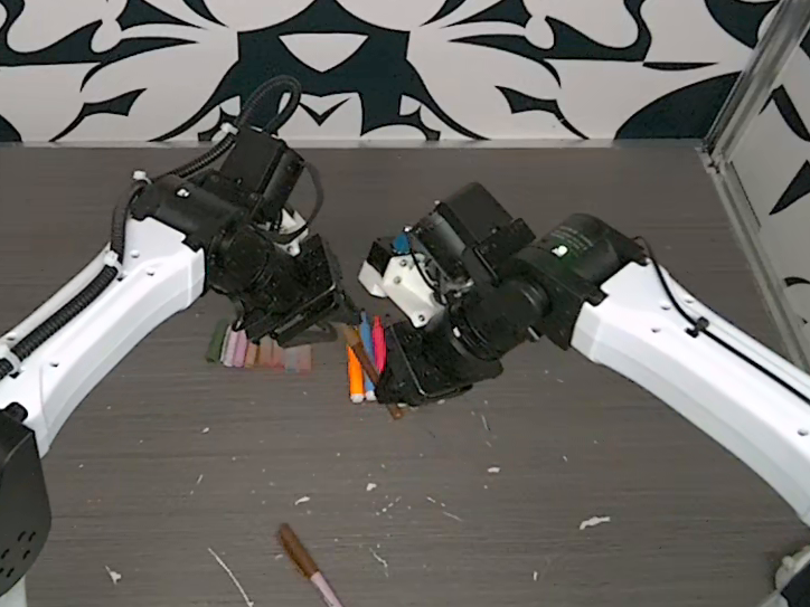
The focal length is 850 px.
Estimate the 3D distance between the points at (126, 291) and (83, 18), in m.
0.671
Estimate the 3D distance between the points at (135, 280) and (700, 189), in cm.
96.6
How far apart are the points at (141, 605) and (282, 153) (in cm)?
48.4
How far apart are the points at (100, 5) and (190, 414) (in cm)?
53.3
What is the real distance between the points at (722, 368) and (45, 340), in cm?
40.0
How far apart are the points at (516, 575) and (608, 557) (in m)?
0.101
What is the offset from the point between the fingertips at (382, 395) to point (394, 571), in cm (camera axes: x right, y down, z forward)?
2.1, 19.2, 7.5
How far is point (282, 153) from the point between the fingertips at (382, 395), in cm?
24.7
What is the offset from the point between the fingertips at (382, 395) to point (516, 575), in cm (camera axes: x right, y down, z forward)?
14.4, 19.6, 7.6
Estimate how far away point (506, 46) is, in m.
1.166
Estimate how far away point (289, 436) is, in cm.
95.5
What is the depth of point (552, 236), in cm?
57.8
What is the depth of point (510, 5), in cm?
110.2
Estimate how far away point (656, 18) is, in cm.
111.1
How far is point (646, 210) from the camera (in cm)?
120.3
